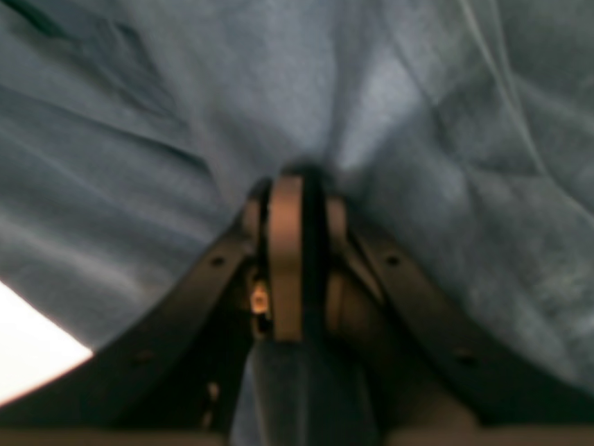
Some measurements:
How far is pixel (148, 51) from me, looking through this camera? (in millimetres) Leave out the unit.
121
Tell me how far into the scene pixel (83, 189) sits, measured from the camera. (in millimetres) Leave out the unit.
135
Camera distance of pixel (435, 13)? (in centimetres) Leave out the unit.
10.3
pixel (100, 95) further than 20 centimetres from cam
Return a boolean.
False
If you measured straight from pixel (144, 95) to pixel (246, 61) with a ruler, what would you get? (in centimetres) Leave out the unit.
3.8
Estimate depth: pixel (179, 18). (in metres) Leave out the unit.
0.114
